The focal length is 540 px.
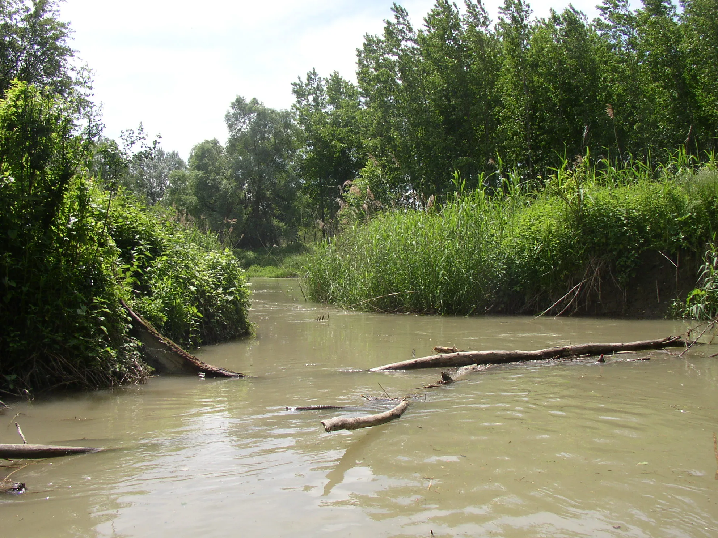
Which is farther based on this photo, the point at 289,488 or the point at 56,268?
the point at 56,268

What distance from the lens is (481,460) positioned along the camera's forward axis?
294 centimetres

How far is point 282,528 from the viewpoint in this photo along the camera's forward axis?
2279mm

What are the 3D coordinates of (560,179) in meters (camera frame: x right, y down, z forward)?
(4.04, -1.79, 10.86)

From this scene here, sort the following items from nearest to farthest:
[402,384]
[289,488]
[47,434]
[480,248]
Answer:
1. [289,488]
2. [47,434]
3. [402,384]
4. [480,248]

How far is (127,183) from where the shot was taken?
9.37 meters

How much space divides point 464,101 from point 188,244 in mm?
19837

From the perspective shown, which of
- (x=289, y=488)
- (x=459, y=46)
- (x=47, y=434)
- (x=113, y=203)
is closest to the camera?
(x=289, y=488)

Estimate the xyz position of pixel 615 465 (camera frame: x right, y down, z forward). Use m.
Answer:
(1.34, 1.03, 2.84)

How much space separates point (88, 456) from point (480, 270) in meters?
8.50

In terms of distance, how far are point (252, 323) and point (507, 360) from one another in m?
4.88

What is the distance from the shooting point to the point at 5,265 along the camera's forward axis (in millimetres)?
4777

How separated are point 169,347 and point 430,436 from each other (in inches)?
140

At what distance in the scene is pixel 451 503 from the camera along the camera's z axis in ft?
8.06

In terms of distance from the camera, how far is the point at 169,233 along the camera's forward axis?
342 inches

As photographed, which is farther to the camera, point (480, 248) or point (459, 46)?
point (459, 46)

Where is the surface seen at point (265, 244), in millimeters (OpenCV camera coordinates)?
(-8122, -2113, 46875)

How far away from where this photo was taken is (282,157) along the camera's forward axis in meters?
47.9

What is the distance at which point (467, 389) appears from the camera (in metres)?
4.56

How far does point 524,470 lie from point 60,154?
4.87 m

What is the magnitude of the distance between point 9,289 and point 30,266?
0.26 metres

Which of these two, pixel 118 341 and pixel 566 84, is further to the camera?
pixel 566 84

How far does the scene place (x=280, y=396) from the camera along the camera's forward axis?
470 cm
